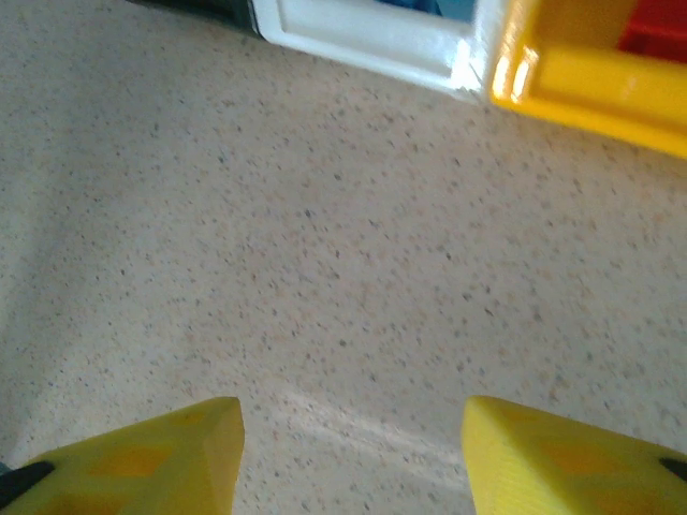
### What's the camera depth reading for the spot at (397, 136)?
21.6 cm.

### Depth reading at the white bin near (365, 37)?
18.2 cm.

### Tell me how far into the scene the spot at (564, 240) sits, measured from the camera.
18.4 cm.

### What's the camera's distance to the spot at (377, 91)?
22.1 cm.

### Calculate the distance from the spot at (397, 136) to the white bin near (365, 37).
5.1 cm.

